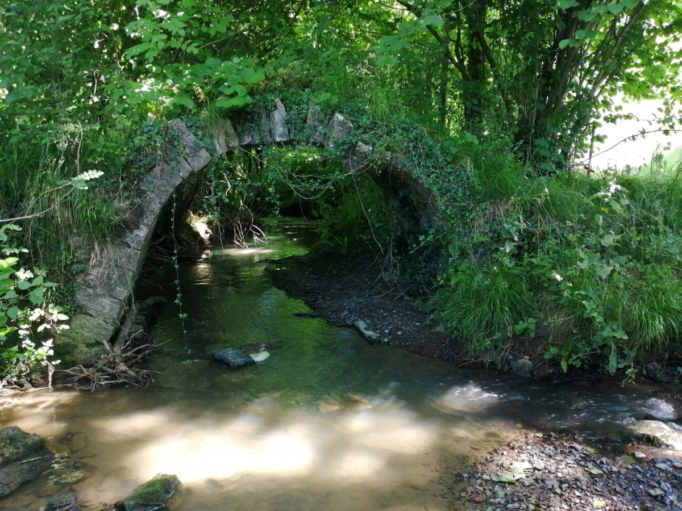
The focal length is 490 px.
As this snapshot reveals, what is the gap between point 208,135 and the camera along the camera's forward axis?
555cm

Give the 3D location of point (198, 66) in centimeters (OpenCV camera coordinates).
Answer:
(-148, -196, 509)

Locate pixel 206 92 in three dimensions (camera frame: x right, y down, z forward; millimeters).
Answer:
(-1511, -1823, 5508)

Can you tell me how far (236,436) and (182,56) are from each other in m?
4.39

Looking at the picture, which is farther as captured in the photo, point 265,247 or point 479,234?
point 265,247

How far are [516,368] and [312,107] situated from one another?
3.80 m

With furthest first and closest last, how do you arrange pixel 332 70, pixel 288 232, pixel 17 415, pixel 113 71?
1. pixel 288 232
2. pixel 332 70
3. pixel 113 71
4. pixel 17 415

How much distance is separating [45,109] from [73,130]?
0.33 m

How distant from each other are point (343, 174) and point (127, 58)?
111 inches

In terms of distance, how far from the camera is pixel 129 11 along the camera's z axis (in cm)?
589

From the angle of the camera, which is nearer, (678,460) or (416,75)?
(678,460)

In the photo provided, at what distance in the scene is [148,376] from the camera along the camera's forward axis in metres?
5.04

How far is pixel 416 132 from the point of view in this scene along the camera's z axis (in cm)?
600

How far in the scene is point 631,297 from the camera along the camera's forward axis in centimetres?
507

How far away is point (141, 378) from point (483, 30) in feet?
20.2

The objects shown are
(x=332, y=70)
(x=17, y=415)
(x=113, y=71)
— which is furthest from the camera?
(x=332, y=70)

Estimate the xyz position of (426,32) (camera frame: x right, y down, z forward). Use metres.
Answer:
(1.24, -3.24, 7.13)

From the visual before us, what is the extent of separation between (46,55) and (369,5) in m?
4.76

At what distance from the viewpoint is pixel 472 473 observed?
3.63 meters

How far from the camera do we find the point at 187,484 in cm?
353

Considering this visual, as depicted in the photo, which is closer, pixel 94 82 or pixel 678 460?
pixel 678 460

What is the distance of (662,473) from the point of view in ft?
11.6

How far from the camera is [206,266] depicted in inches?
380
